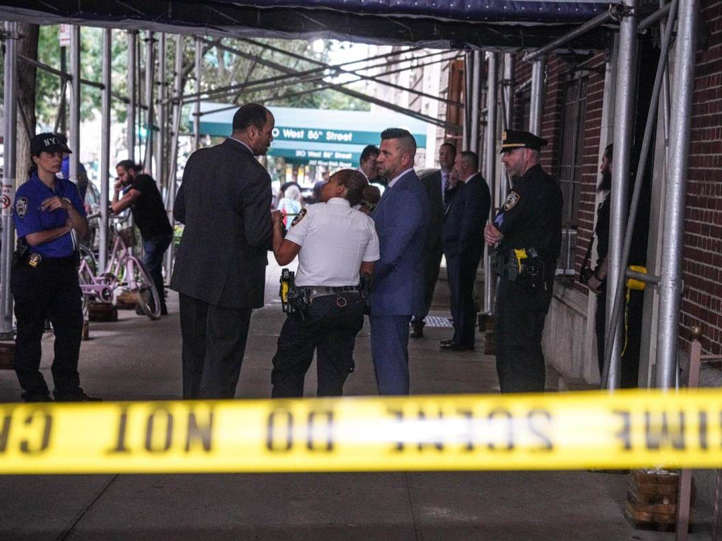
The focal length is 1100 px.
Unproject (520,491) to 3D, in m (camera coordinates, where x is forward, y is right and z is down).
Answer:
(5.77, 0.83, 1.16)

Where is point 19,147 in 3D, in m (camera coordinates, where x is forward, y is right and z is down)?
(15.40, -4.78, -1.72)

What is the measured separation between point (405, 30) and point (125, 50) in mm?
33422

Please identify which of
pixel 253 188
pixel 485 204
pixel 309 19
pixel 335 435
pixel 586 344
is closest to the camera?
pixel 335 435

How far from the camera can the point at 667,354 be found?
5133mm

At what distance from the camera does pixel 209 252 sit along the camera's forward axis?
6.03 metres

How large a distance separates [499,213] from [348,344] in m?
1.44

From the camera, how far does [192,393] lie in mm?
6425

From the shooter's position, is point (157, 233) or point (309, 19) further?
point (157, 233)

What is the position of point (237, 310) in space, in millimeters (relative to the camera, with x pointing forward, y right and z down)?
(6102, -684, 222)

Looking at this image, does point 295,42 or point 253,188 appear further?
point 295,42

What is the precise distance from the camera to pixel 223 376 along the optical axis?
19.9 feet

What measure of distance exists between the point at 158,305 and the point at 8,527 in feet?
25.4

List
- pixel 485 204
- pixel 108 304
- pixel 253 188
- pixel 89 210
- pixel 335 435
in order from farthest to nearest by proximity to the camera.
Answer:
pixel 89 210, pixel 108 304, pixel 485 204, pixel 253 188, pixel 335 435

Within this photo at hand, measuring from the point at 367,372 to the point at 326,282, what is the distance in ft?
11.2

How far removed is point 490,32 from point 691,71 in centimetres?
260

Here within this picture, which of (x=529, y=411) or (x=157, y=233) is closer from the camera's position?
(x=529, y=411)

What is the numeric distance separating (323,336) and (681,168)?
7.05ft

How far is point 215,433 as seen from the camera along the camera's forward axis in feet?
15.5

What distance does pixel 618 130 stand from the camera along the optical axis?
19.1 feet

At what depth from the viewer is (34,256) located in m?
6.90

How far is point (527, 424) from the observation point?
4820 mm

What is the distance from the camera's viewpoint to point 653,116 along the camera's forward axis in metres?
5.45
